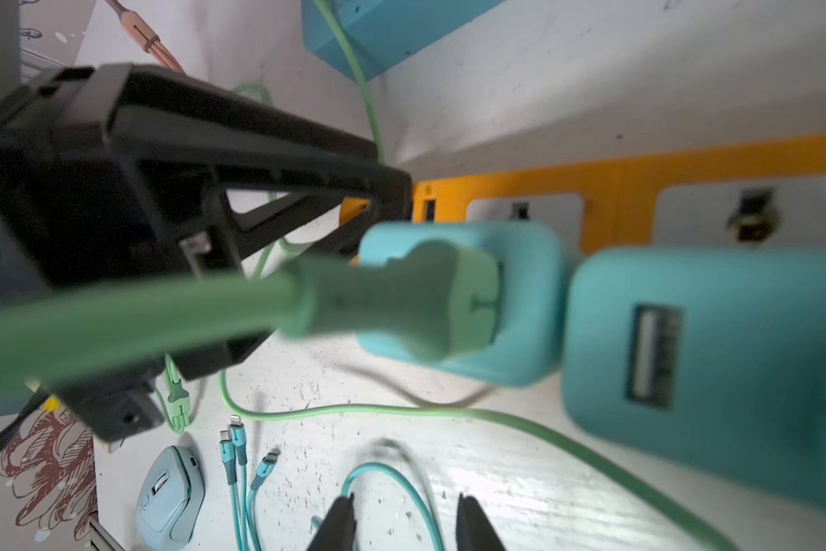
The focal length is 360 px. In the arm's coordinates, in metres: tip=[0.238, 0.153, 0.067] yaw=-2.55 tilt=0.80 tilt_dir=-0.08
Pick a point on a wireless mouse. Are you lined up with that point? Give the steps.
Wireless mouse: at (170, 499)
Where the gripper would land if it went straight down: (500, 450)
Offset right in the image ≈ -0.287 m
Offset up in the image ≈ -0.099 m
Image right, in the arm's axes = (cos(yaw), sin(yaw)) = (cos(-2.55), sin(-2.55)) = (-0.830, -0.558)
Image up, in the arm's axes = (-sin(yaw), cos(yaw)) = (0.558, -0.830)
Move = offset right × image right + offset up × image up = -0.287 × (-0.830, -0.558) + (-0.099) × (0.558, -0.830) = (0.183, 0.242) m
Target = tip + move = (0.238, 0.153) + (0.183, 0.242) = (0.421, 0.395) m
Distance to move = √(0.183² + 0.242²) = 0.303 m
Lined up (within 0.02 m)? 0.303 ≥ 0.02, so no
